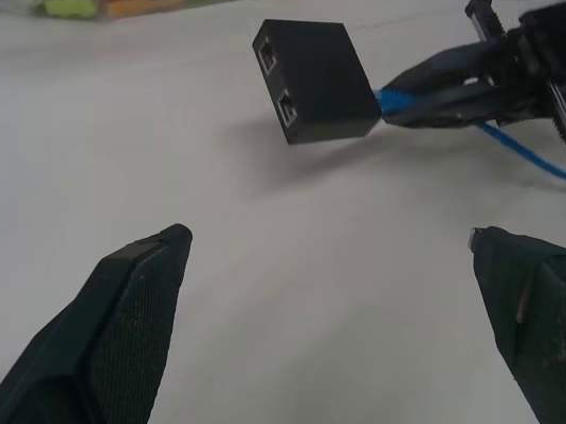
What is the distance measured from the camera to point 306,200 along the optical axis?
9.38 inches

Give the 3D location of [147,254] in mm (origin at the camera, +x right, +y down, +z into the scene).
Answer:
(-26, 8, 81)

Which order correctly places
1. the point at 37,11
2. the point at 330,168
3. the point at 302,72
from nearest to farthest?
the point at 302,72, the point at 330,168, the point at 37,11

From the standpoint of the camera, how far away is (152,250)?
0.084 m

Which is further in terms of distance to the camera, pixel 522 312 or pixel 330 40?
pixel 330 40

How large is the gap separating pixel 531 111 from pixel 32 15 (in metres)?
0.358

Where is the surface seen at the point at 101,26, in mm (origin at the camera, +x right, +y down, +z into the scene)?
(-142, -145, 327)

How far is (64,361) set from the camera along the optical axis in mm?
58

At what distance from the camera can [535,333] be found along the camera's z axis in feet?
0.238

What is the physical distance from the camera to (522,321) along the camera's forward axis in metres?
0.077

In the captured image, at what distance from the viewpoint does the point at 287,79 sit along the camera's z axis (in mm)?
195

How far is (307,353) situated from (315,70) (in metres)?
0.132

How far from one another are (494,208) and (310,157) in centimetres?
12.1

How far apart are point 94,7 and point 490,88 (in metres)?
0.287

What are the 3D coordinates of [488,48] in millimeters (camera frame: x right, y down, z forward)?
(114, -91, 224)

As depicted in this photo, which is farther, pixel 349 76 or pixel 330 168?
pixel 330 168

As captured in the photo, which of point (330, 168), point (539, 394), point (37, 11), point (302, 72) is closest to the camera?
point (539, 394)

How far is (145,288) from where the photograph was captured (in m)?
0.076

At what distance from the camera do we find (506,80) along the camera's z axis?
0.226m

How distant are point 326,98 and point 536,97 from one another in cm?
12.6

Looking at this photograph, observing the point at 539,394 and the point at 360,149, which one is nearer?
the point at 539,394

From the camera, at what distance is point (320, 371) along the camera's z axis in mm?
167

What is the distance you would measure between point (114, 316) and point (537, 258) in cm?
7.2
